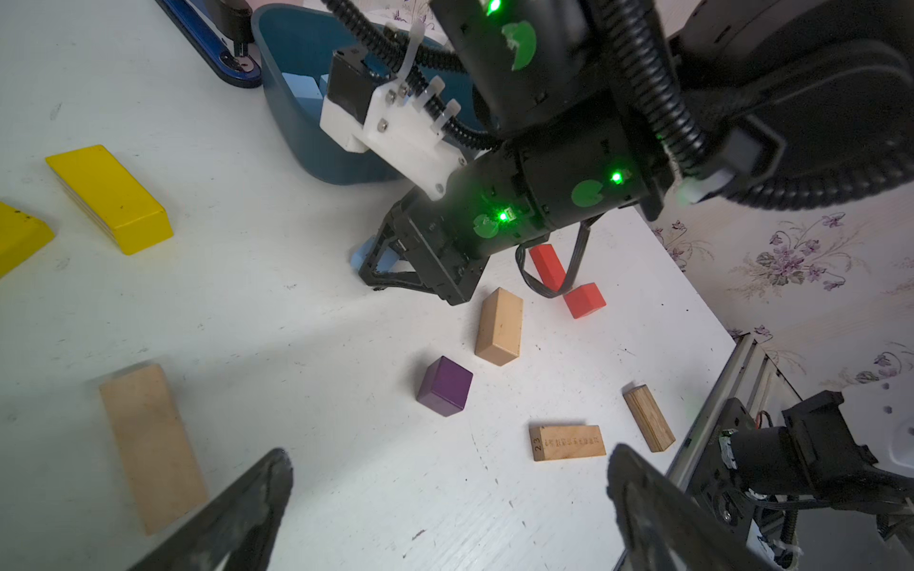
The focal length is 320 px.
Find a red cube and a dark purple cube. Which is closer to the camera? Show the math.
Red cube: at (585, 300), depth: about 37.0 cm
Dark purple cube: at (445, 383), depth: about 23.8 cm
Depths: 23.8 < 37.0
Closer to the camera: dark purple cube
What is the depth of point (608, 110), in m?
0.12
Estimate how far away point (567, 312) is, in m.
0.38
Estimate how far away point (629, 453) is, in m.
0.09
